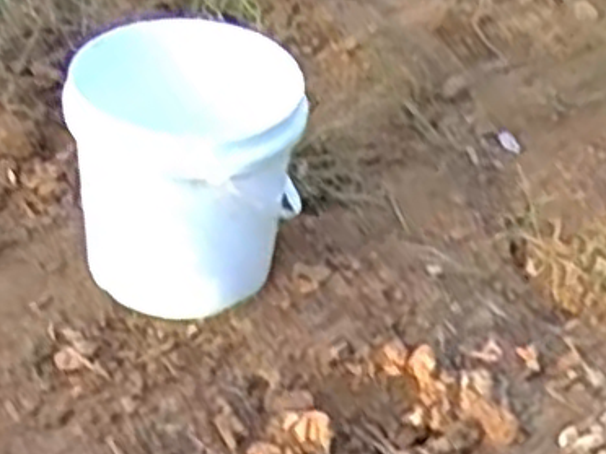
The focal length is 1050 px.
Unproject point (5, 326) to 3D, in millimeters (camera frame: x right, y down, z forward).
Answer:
(-321, 107, 1119)

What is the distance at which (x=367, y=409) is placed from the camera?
3.682ft

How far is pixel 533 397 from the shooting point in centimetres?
115.8

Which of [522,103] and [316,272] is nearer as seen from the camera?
[316,272]

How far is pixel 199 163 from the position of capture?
40.84 inches

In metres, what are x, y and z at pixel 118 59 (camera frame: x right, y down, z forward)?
(-0.205, -0.185, 1.165)

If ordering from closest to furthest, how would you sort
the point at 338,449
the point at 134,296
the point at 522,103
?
the point at 338,449 → the point at 134,296 → the point at 522,103

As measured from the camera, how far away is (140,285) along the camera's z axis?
1.141m

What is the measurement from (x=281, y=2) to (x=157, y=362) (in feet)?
2.960

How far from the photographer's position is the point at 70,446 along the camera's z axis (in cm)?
102.0

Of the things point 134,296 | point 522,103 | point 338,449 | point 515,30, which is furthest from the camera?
point 515,30

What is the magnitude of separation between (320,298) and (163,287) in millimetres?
186

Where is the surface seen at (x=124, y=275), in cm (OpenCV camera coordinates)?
(-19.5, 5.4, 114.3)

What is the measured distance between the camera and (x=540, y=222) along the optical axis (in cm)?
132.3

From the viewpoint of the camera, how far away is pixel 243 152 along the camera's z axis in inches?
41.06

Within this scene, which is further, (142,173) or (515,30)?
(515,30)

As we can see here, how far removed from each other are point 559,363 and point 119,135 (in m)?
0.552

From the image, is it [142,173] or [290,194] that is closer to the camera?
[142,173]

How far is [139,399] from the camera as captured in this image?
106.9 centimetres

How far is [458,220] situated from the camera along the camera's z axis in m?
1.412

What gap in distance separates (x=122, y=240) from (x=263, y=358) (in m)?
0.199

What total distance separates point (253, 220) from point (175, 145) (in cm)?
14.1

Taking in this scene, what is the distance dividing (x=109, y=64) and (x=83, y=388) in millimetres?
358
